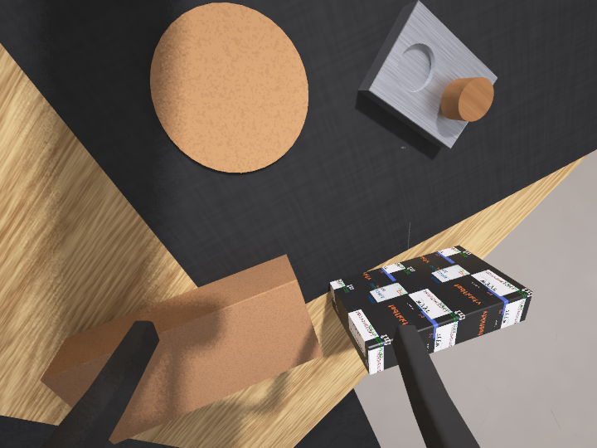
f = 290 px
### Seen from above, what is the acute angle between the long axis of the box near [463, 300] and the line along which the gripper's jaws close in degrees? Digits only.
9

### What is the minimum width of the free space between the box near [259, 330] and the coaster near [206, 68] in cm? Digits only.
8

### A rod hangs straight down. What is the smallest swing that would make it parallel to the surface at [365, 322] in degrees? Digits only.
0

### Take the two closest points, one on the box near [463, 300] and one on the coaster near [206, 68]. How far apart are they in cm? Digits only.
13

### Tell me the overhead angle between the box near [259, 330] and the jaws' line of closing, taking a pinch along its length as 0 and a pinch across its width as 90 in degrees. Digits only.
16

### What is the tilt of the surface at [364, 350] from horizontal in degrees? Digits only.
89

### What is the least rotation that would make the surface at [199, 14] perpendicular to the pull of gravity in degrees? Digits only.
0

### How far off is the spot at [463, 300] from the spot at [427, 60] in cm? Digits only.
18

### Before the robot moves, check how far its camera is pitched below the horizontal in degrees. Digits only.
62

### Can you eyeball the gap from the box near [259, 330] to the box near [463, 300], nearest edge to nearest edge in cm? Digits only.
3

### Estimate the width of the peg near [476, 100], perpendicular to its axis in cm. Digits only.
3

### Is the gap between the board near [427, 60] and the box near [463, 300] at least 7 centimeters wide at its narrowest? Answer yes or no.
Yes

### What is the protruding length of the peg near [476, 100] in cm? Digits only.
2

